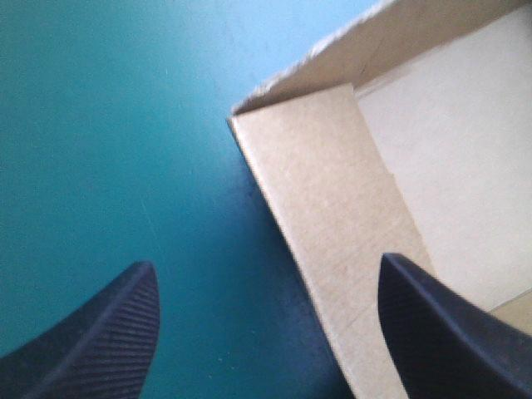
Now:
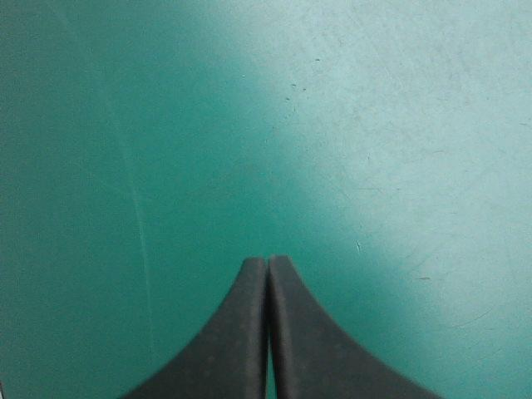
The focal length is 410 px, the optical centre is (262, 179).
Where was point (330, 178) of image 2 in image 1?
out of view
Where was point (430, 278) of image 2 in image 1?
out of view
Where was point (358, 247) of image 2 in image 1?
out of view
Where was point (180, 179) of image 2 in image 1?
out of view
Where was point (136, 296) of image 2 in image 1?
out of view
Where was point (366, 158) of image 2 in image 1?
out of view
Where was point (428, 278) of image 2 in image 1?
out of view
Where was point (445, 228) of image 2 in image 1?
out of view
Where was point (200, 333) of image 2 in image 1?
on the gripper
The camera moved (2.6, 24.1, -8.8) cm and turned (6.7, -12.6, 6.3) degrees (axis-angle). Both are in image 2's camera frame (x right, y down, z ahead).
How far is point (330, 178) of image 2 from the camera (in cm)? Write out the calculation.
In image 1: out of view, so can't triangulate
Depth by eye ≈ 33.4 cm
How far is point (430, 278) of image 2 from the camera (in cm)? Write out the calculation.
In image 1: out of view, so can't triangulate
Depth by eye ≈ 30.1 cm
